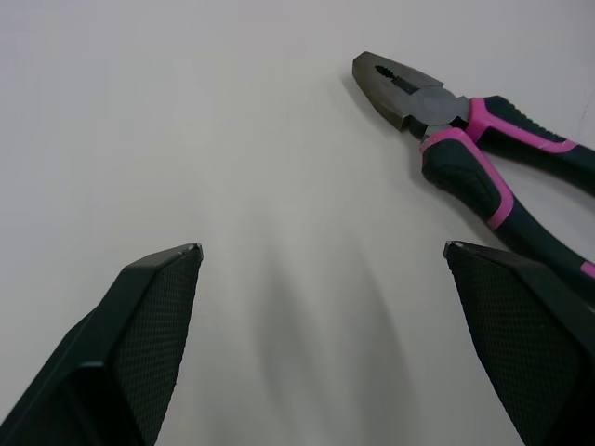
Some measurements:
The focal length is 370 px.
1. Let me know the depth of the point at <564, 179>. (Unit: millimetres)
154
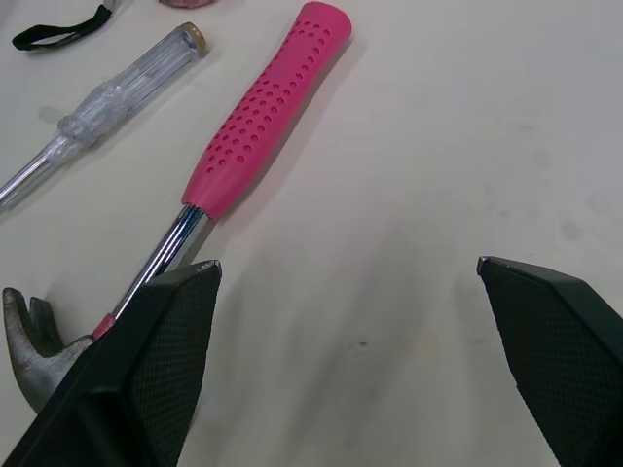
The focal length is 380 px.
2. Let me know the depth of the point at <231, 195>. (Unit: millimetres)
134
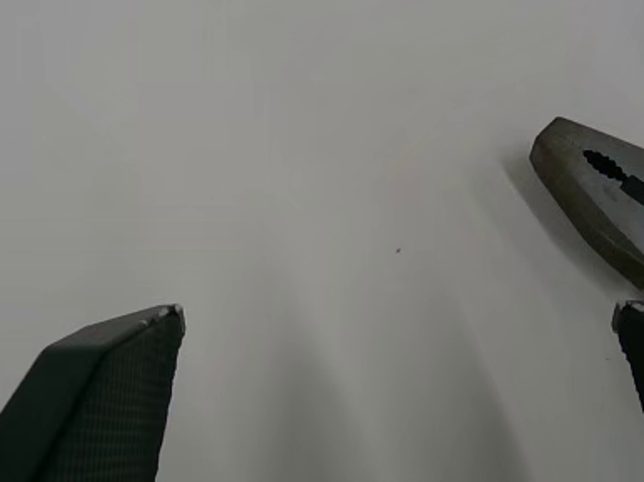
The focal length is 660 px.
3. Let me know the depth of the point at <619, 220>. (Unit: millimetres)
141
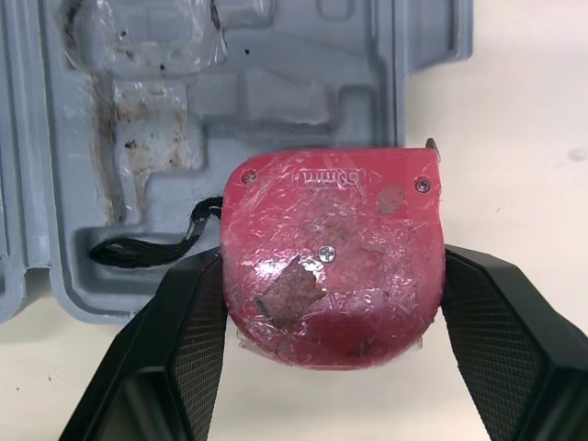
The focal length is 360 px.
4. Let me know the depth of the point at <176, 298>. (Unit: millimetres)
72
